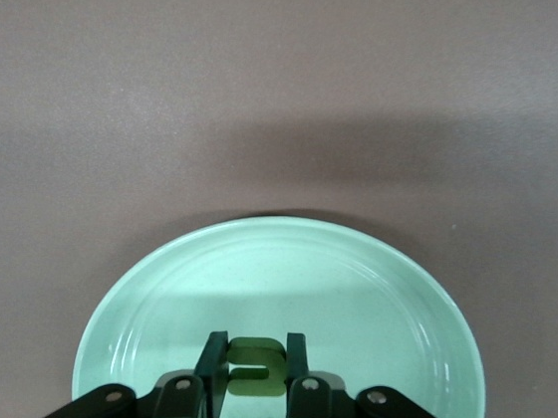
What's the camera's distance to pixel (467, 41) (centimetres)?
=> Approximately 17.7cm
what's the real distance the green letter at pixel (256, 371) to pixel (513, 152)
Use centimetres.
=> Approximately 15.7cm
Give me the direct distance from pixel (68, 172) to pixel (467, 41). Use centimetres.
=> Approximately 19.9cm
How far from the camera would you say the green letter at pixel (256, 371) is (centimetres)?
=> Approximately 15.3cm
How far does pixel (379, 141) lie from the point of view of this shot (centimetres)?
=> Approximately 18.5cm
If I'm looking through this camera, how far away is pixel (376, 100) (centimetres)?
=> Approximately 18.2cm
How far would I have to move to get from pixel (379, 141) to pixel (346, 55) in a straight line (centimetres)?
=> Approximately 4.2cm
